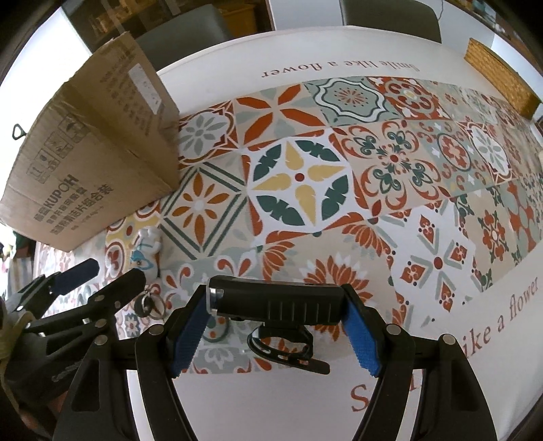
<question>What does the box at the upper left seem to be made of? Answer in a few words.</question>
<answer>Brown cardboard</answer>
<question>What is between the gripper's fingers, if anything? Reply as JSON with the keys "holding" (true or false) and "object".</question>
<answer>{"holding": true, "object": "glossy black cylindrical object with a black strap or clip"}</answer>
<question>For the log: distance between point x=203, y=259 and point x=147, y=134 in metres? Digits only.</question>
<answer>0.116</answer>
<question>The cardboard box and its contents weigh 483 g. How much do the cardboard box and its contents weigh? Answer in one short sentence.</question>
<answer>The cardboard box and its contents weigh 483 g.</answer>
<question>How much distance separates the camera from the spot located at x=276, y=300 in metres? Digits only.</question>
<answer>0.099</answer>
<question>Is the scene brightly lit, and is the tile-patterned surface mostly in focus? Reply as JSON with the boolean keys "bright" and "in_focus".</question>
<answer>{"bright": true, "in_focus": true}</answer>
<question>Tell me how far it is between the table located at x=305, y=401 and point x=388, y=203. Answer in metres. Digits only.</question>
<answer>0.164</answer>
